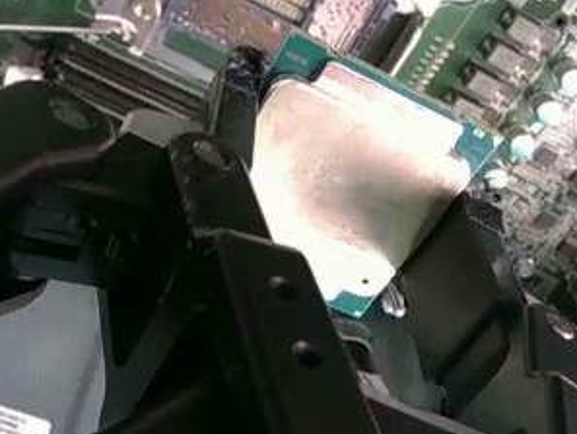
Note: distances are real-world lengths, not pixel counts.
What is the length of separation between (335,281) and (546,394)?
2.59 inches

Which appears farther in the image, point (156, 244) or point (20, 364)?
point (20, 364)

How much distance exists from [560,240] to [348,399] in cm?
22.8

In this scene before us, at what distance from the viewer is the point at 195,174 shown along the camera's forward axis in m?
0.107

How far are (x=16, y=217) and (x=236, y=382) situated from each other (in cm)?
4.2

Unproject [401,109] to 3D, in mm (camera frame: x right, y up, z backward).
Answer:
(20, 19, -138)

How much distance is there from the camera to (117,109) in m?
0.254

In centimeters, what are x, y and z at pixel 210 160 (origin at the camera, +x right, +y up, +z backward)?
(-1.1, 0.8, -11.2)

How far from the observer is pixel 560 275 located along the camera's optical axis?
0.293 meters

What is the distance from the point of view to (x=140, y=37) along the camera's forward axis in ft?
0.782

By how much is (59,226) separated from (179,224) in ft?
0.058

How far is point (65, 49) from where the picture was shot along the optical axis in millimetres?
240

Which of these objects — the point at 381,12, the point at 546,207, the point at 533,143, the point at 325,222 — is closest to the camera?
the point at 325,222

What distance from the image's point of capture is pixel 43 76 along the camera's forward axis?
0.237 m

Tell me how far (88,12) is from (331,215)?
12.8 centimetres

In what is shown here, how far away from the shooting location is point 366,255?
15.6 centimetres

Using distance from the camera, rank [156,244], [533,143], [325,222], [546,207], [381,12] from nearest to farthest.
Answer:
1. [156,244]
2. [325,222]
3. [381,12]
4. [533,143]
5. [546,207]

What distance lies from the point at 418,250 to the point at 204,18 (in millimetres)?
116

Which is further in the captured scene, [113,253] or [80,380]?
[80,380]

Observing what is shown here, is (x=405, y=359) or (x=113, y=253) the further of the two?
(x=405, y=359)

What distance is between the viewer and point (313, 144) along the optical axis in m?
0.141

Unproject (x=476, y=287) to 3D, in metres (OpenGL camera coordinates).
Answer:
(0.033, -0.012, -0.134)

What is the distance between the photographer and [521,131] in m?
0.252
